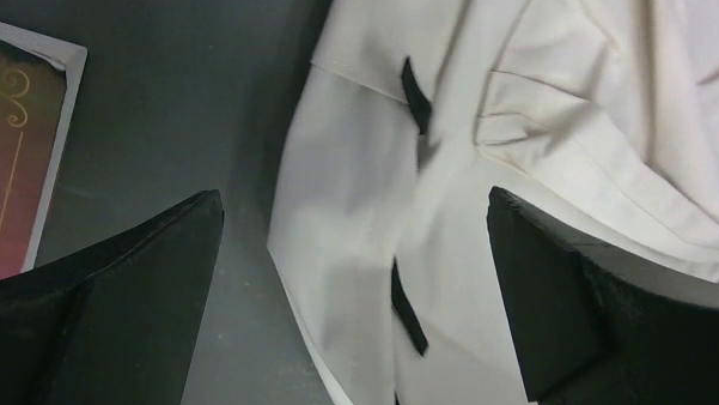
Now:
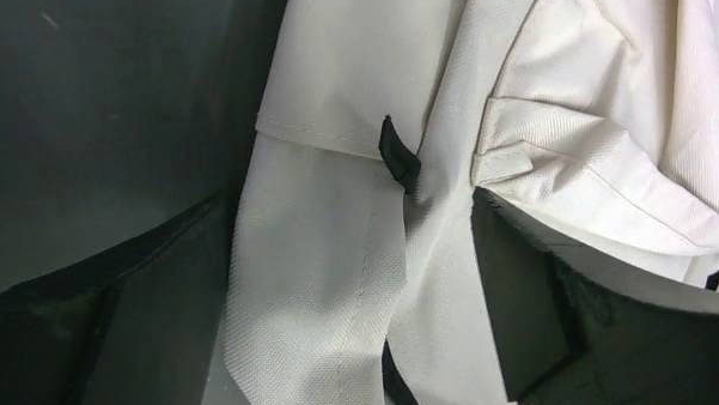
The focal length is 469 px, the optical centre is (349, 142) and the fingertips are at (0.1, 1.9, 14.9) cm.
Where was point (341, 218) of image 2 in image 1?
[369, 140]
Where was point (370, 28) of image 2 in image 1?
[401, 2]
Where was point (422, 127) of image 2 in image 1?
[436, 82]
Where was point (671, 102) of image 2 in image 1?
[653, 103]
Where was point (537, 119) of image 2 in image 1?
[532, 94]
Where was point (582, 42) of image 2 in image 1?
[570, 37]
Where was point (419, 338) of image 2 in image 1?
[424, 271]
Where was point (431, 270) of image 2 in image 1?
[439, 213]
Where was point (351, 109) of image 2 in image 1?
[383, 60]
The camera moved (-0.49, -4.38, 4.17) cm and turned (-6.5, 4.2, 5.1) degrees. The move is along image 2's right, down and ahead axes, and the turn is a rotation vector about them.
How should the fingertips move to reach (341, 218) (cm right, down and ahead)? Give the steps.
In image 1: (369, 140)
Lens distortion: small
Corrected for the turn = (369, 140) rotated by (6.5, -4.2, -5.1) degrees = (332, 86)
Shift in y = 86 - 218 = -132 px
Pixels from centre = 86 - 142 = -56 px
Depth = (focal length * move down - pixels from centre * move ahead) / shift = (469 * (-4.38) - (-56) * 4.17) / (-132) = (-2054.22 - (-233.52)) / (-132) = -1820.7 / (-132) = 13.8 cm
Right of the camera = (x - centre x) * depth / focal length = (341 - 349) * 13.8 / 469 = -0.2 cm
Down from the camera = (y - centre y) * depth / focal length = (218 - 142) * 13.8 / 469 = 2.2 cm
Offset = (right, down, depth) - fingertips = (-0.2, 2.2, 13.8) - (0.1, 1.9, 14.9) = (-0.3, 0.3, -1.1) cm
Is that point where the fingertips would close? yes
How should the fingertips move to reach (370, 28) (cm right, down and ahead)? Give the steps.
In image 1: (401, 2)
Lens distortion: small
Corrected for the turn = (401, 2) rotated by (6.5, -4.2, -5.1) degrees = (352, -60)
Shift in y = -60 - 28 = -88 px
Pixels from centre = -60 - 142 = -202 px
Depth = (focal length * move down - pixels from centre * move ahead) / shift = (469 * (-4.38) - (-202) * 4.17) / (-88) = (-2054.22 - (-842.34)) / (-88) = -1211.88 / (-88) = 13.8 cm
Right of the camera = (x - centre x) * depth / focal length = (370 - 349) * 13.8 / 469 = 0.6 cm
Down from the camera = (y - centre y) * depth / focal length = (28 - 142) * 13.8 / 469 = -3.4 cm
Offset = (right, down, depth) - fingertips = (0.6, -3.4, 13.8) - (0.1, 1.9, 14.9) = (0.5, -5.3, -1.1) cm
Is that point where the fingertips would close? no
